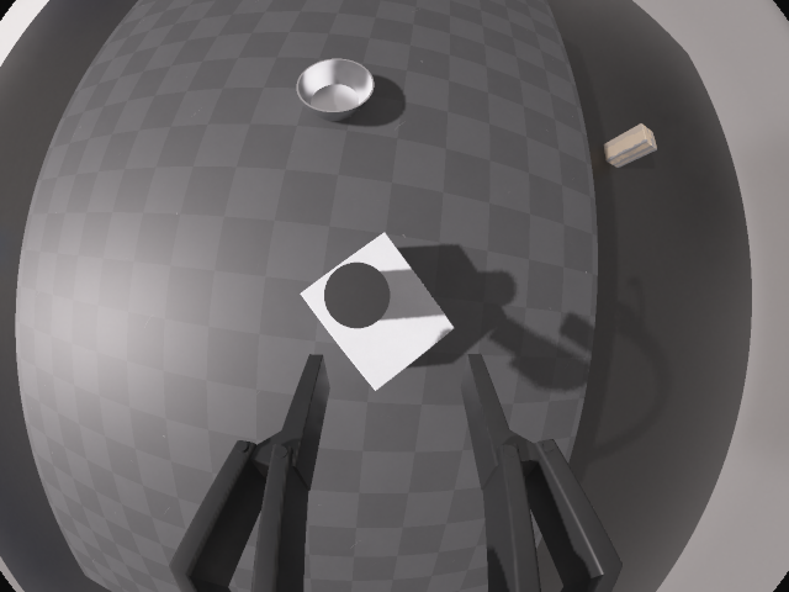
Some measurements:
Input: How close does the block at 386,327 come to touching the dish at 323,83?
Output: roughly 13.3 cm
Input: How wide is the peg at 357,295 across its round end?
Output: roughly 3.4 cm
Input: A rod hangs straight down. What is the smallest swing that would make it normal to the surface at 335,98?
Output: roughly 0°
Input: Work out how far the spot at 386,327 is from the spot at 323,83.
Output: roughly 27.1 cm
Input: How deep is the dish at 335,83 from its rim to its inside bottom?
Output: roughly 3.0 cm
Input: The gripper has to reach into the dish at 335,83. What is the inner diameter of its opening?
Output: roughly 7.4 cm
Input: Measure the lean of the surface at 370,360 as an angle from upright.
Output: roughly 90°
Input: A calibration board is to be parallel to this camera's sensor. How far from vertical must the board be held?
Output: roughly 80°
